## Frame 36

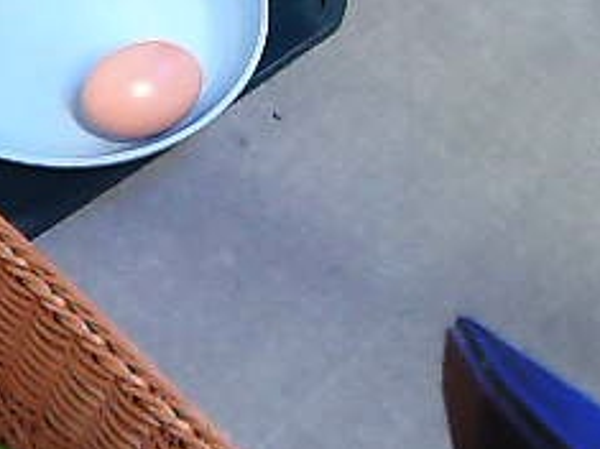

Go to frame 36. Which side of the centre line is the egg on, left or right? left
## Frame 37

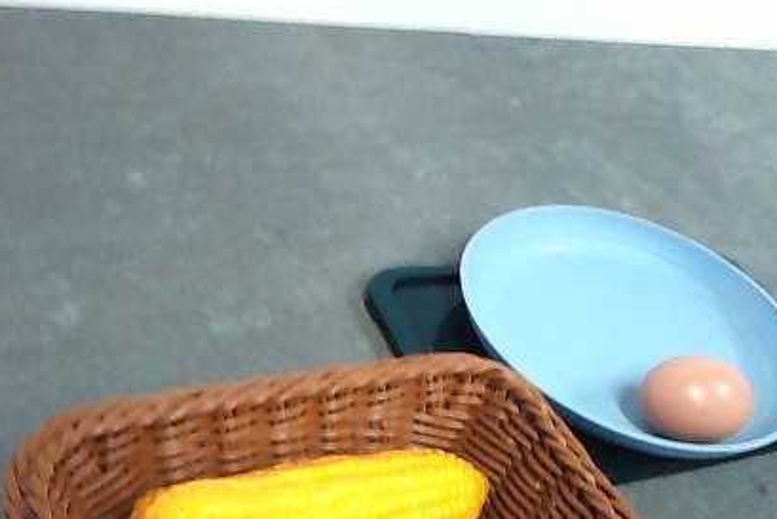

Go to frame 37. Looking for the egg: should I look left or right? right
